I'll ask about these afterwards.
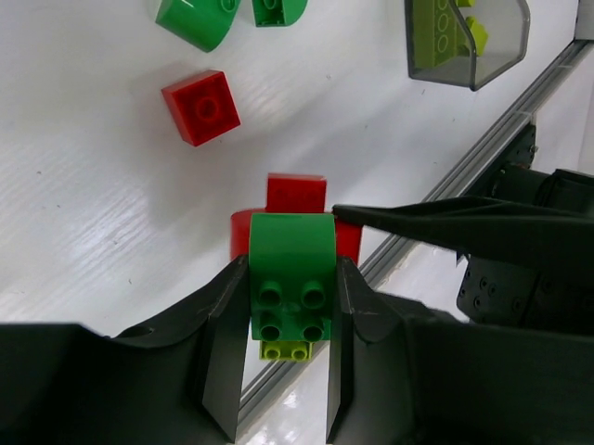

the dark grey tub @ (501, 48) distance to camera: 31.1 cm
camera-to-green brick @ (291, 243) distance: 13.3 cm
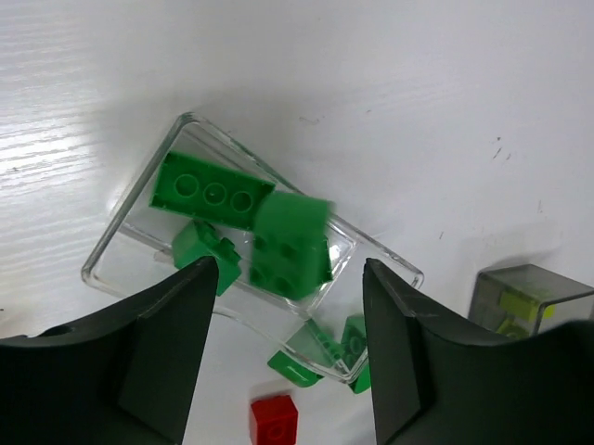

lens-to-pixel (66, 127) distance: 17.7 cm
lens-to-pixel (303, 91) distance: 21.7 cm
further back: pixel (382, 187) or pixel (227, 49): Pixel (382, 187)
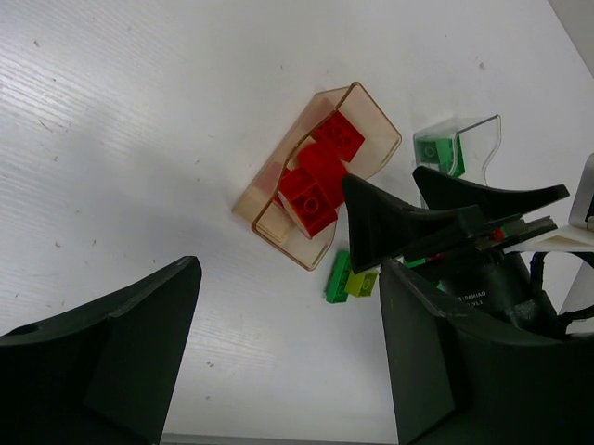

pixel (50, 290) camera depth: 29.5 cm
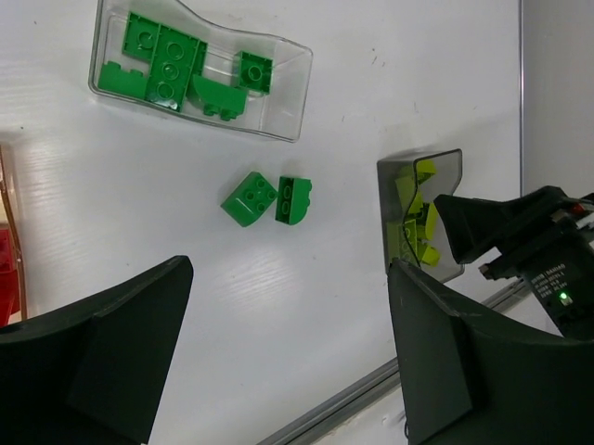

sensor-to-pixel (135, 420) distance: 10.4 cm
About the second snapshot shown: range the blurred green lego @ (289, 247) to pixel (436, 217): 14.9 cm
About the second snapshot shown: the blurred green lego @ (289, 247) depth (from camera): 19.7 cm
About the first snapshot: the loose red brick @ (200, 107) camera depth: 20.1 cm
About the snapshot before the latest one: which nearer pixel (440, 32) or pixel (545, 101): Pixel (440, 32)
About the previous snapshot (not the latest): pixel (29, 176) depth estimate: 27.1 cm
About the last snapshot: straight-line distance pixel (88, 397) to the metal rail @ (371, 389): 49.5 cm
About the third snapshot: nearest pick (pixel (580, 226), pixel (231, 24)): Pixel (580, 226)
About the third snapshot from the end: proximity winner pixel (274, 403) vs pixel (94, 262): Pixel (94, 262)
